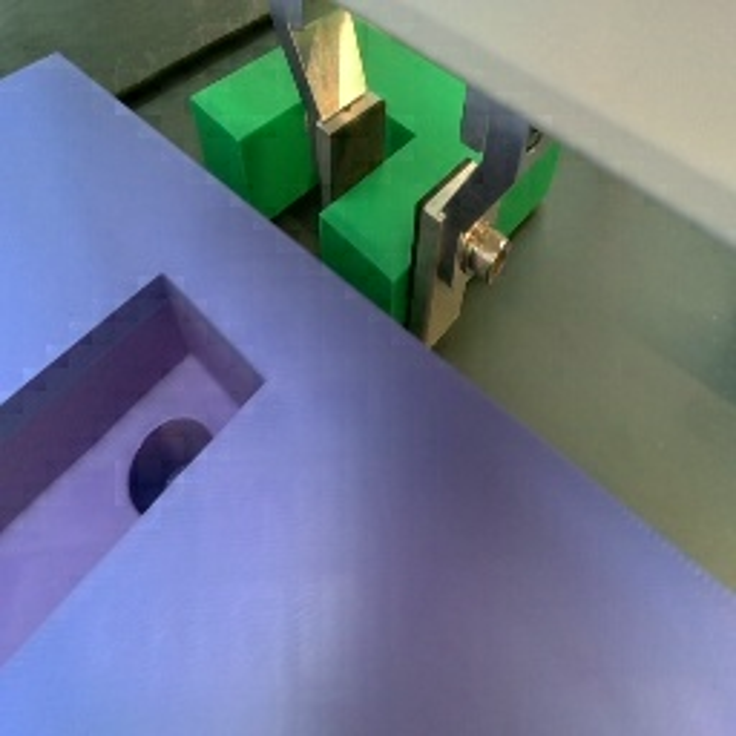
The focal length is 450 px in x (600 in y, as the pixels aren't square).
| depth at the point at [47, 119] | 12.7 cm |
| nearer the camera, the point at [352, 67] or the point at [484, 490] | the point at [484, 490] |
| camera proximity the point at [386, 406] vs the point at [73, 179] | the point at [386, 406] |
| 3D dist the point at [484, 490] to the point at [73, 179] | 11.3 cm |
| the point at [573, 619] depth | 6.0 cm |
